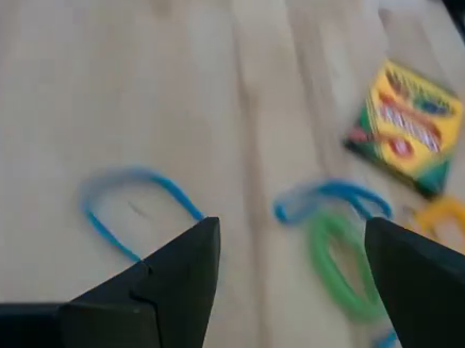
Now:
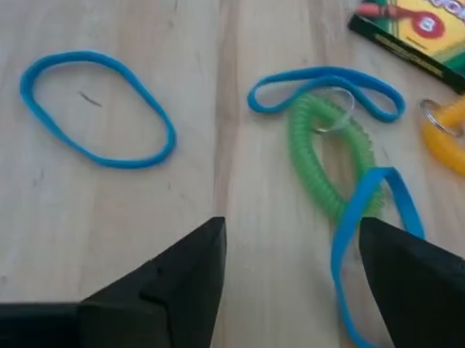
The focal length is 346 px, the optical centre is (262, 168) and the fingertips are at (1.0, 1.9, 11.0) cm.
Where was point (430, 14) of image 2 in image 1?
[402, 138]
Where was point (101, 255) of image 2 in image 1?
out of view
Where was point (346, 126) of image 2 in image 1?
[352, 232]
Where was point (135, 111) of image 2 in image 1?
[180, 222]
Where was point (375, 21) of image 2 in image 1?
[364, 144]
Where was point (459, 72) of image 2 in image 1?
[426, 185]
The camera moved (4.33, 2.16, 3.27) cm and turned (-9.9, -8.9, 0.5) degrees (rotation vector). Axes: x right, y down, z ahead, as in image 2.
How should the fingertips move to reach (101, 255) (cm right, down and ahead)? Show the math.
In image 1: out of view, so can't triangulate
Estimated depth ≈ 13.1 cm
Right of the camera = (x - centre x) × depth / focal length = (101 - 262) × 13.1 / 346 = -6.1 cm
Down from the camera = (y - centre y) × depth / focal length = (255 - 168) × 13.1 / 346 = 3.3 cm
From the fingertips = (right, down, depth) - fingertips = (-6.1, 3.3, 13.1) - (1.0, 1.9, 11.0) = (-7.1, 1.4, 2.1) cm
Between the fingers? no
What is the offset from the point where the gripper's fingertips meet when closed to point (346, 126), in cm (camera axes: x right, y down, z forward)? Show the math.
In image 1: (352, 232)
Lens distortion: small
With the camera's turn undone = (352, 232) rotated by (9.9, 8.9, -0.5) degrees = (411, 172)
Shift in x = 411 - 346 = 65 px
Pixels from centre = 411 - 262 = 149 px
Depth = (focal length × move right - pixels from centre × move ahead) / shift = (346 × 4.33 - 149 × 3.27) / 65 = (1498.18 - 487.23) / 65 = 1010.95 / 65 = 15.6 cm
Right of the camera = (x - centre x) × depth / focal length = (346 - 262) × 15.6 / 346 = 3.8 cm
Down from the camera = (y - centre y) × depth / focal length = (126 - 168) × 15.6 / 346 = -1.9 cm
From the fingertips = (right, down, depth) - fingertips = (3.8, -1.9, 15.6) - (1.0, 1.9, 11.0) = (2.8, -3.8, 4.6) cm
Between the fingers? no
